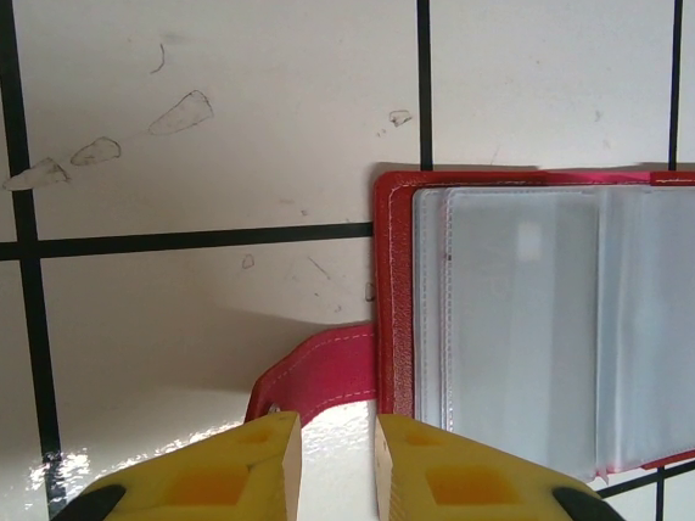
Depth to the surface at (123, 258), please. Tell me briefly.
Looks like 10.9 centimetres.
Is the surface at (637, 498) less than 29 centimetres away from where the picture was taken?
Yes.
What distance is the surface at (284, 500) from the camera at? Answer in a sentence.
The surface at (284, 500) sits about 7.0 centimetres away.
What's the straight distance from the surface at (12, 127) over to the surface at (321, 259)? Tell me briefly.
Approximately 7.6 centimetres.
Can you tell me which is farther away, the surface at (321, 259) or the surface at (447, 474)? Tell me briefly.
Looks like the surface at (321, 259).
Is the surface at (12, 127) or is the surface at (487, 245) the farther one from the camera? Answer in a sentence.
The surface at (487, 245) is farther.
